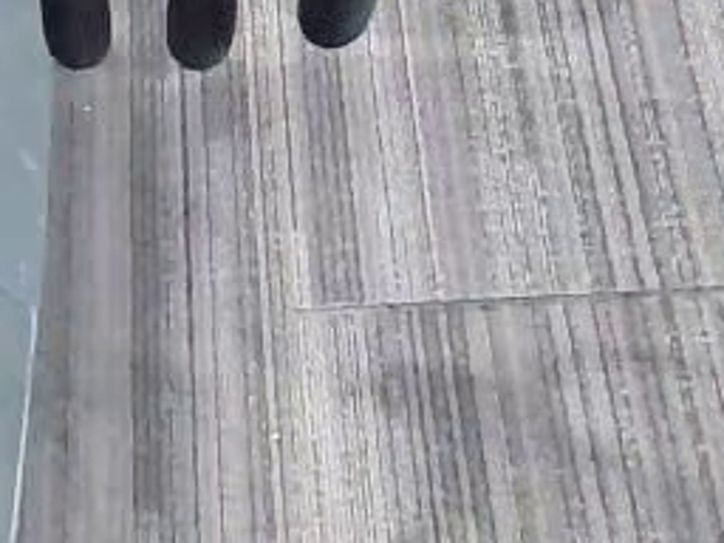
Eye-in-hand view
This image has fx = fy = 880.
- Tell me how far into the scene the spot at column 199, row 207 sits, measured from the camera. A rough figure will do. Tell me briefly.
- Around 0.61 metres.
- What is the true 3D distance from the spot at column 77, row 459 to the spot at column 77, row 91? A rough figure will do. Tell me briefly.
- About 0.27 metres apart.
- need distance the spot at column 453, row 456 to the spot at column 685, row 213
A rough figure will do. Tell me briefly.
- The distance is about 0.21 metres.
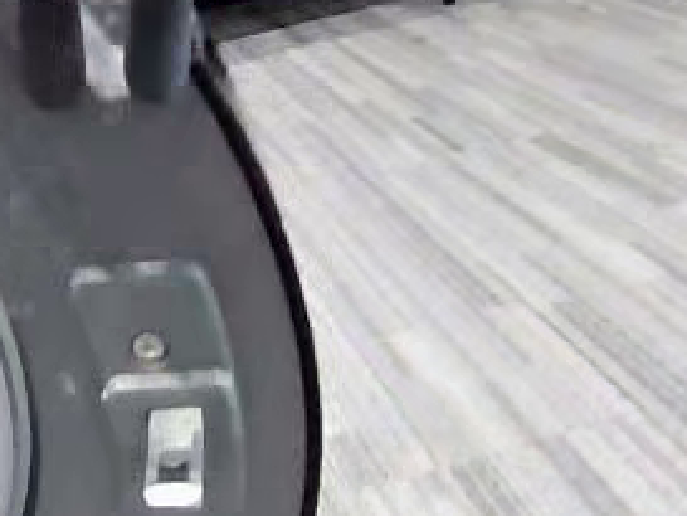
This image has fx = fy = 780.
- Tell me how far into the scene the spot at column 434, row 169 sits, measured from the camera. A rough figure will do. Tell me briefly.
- Around 1.23 metres.
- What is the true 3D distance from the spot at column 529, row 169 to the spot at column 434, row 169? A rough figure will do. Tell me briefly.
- About 0.13 metres apart.
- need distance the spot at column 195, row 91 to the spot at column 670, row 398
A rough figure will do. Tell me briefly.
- The distance is about 0.81 metres.
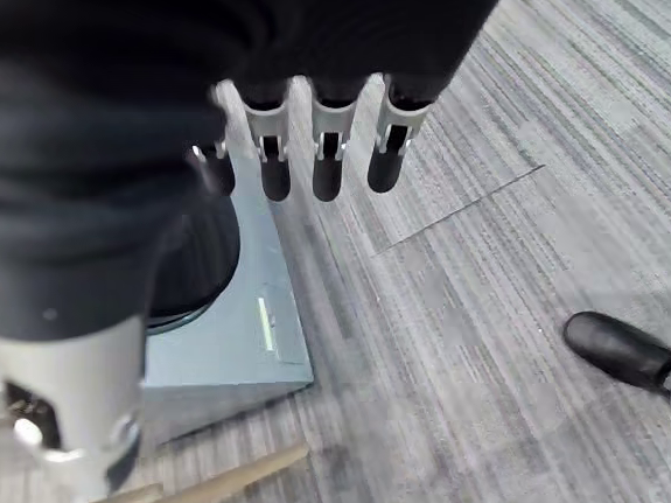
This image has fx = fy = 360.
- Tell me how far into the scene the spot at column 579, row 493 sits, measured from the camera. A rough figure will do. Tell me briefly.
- Around 0.45 metres.
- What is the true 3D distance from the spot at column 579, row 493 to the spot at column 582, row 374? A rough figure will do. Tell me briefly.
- About 0.15 metres apart.
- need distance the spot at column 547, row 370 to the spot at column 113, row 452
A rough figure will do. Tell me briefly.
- The distance is about 0.56 metres.
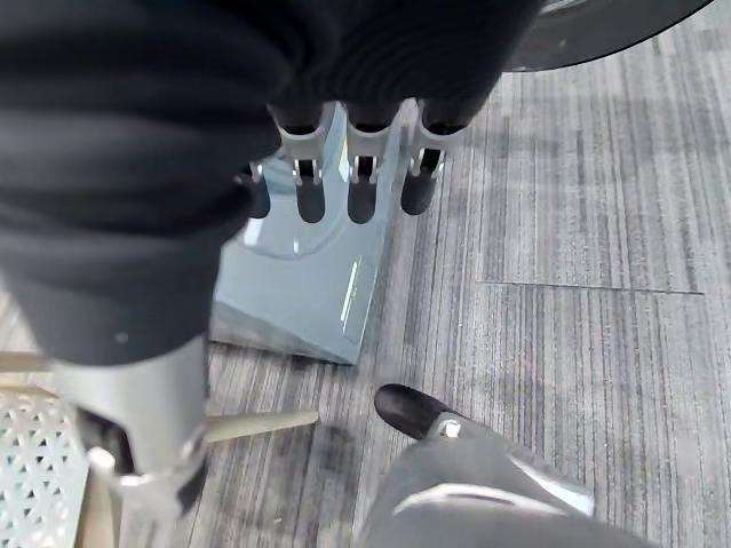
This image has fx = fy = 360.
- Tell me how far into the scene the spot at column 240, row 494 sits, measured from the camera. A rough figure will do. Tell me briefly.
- Around 0.59 metres.
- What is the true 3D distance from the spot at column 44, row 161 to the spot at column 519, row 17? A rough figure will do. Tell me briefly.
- About 0.08 metres apart.
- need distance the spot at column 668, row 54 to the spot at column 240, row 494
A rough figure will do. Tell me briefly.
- The distance is about 1.12 metres.
